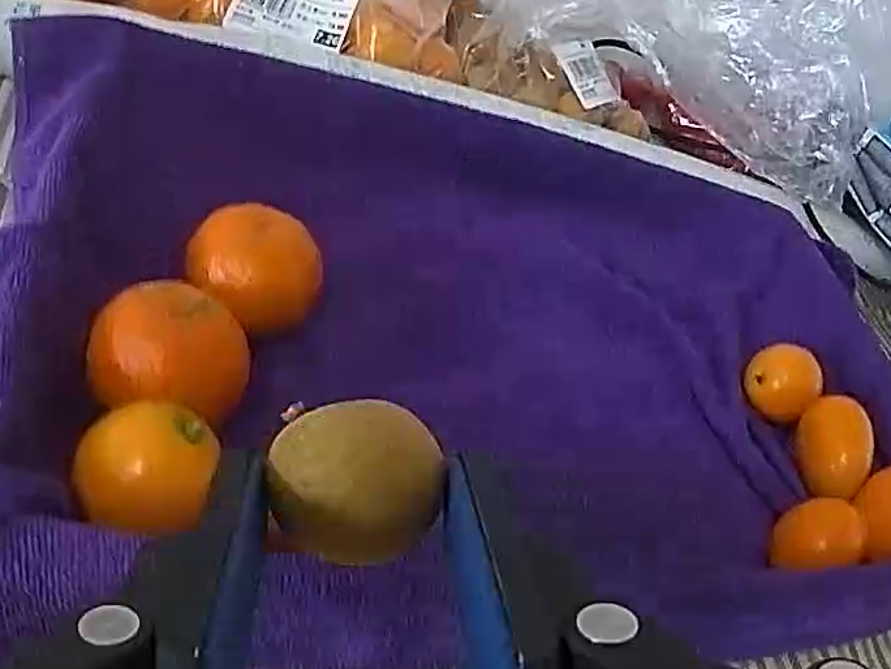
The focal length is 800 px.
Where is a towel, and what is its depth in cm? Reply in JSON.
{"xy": [498, 278], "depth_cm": 29.0}
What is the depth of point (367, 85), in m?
0.30
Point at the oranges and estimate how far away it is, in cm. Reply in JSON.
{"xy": [168, 350], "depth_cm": 18.5}
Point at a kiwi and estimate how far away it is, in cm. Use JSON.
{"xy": [357, 480], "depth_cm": 11.2}
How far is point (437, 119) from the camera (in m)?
0.31
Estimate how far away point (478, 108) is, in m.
0.32
